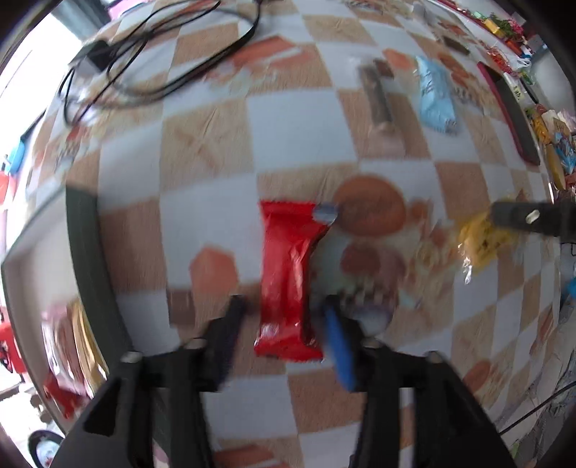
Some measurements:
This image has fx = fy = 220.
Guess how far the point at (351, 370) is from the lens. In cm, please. ~7 centimeters.
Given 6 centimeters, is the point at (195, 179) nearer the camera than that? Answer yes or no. No.
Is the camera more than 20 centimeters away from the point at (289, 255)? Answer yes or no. No.
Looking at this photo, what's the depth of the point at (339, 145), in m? ~0.14 meters.
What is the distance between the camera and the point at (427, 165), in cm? ~14 centimeters.
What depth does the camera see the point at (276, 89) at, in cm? ~14 centimeters.
